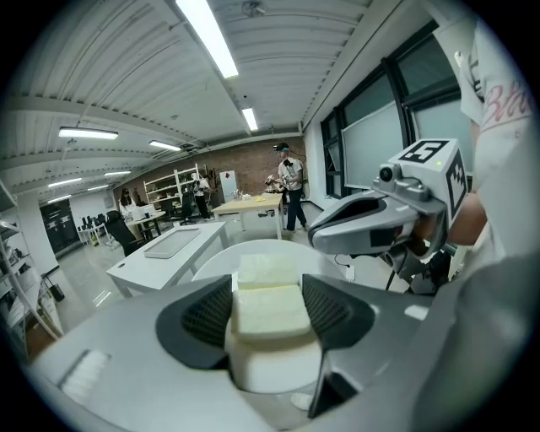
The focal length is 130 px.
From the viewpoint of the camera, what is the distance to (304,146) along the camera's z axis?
398.9 cm

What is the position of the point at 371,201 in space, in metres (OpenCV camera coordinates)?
(0.118, -0.017, 0.123)

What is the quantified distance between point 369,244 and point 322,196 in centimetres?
358.2

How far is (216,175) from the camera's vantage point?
13.719ft

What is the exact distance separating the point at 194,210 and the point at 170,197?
1.233m

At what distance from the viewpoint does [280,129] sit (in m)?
3.777

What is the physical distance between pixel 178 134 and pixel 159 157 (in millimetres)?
1774

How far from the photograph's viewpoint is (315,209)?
3547 millimetres

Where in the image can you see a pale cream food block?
(270, 310)

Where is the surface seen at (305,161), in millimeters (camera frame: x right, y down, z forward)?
(1268, -1896, 4134)

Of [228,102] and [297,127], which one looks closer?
[228,102]

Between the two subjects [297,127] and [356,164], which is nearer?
[356,164]

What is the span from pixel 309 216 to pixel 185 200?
3.759 meters

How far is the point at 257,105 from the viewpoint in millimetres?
2277

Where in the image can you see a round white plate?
[325,262]

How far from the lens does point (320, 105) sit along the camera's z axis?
2064 millimetres

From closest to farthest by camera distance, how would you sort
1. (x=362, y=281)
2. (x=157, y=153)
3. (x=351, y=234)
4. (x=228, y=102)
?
(x=351, y=234)
(x=362, y=281)
(x=228, y=102)
(x=157, y=153)

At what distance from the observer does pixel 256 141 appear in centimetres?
399.4

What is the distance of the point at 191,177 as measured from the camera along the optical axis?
407.0 cm
